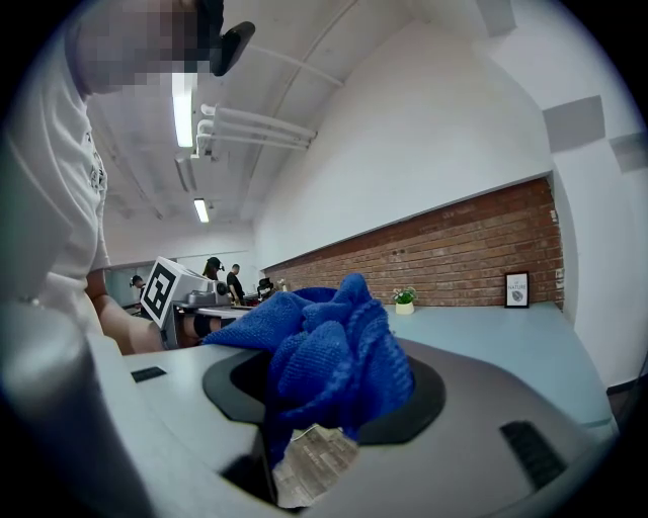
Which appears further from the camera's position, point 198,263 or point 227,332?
point 198,263

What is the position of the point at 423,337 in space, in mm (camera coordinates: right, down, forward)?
(511, 411, 645)

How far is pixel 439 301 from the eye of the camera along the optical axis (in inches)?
35.96

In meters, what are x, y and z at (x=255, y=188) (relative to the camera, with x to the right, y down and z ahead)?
(-1.494, -1.507, 3.035)

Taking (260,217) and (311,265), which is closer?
(311,265)

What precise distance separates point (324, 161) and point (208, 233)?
14.303 feet

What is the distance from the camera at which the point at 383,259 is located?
4.226 ft

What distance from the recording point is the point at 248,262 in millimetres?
4603

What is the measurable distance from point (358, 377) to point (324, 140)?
1.98 metres

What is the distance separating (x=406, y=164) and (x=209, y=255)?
5.11 metres

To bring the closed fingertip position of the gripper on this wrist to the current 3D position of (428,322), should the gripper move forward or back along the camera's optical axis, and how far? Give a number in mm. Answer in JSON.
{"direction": "forward", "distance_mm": 663}

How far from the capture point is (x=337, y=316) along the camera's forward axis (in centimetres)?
8.6

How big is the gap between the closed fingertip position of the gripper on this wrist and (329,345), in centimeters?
4.0

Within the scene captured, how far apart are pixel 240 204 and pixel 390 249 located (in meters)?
3.99

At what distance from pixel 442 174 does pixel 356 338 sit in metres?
1.06

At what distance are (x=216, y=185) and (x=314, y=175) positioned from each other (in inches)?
68.43

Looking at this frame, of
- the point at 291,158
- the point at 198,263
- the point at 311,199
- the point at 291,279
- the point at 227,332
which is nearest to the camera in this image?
the point at 227,332

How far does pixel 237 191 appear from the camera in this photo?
309.9 cm

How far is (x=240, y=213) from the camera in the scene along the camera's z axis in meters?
4.10

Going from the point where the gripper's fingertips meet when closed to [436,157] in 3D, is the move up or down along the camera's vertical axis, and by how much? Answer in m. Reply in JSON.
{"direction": "up", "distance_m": 0.654}

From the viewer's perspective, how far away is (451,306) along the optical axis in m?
0.85

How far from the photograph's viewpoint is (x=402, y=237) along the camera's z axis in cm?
111.6

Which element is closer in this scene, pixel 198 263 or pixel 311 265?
pixel 311 265

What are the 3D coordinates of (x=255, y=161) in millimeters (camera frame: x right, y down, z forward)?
(-1163, -1643, 2240)

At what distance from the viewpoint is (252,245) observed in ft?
15.55

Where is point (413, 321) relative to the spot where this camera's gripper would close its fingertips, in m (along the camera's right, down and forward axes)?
(0.574, 0.352, 0.733)

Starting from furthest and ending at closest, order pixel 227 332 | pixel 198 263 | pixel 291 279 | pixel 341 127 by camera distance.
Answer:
1. pixel 198 263
2. pixel 291 279
3. pixel 341 127
4. pixel 227 332
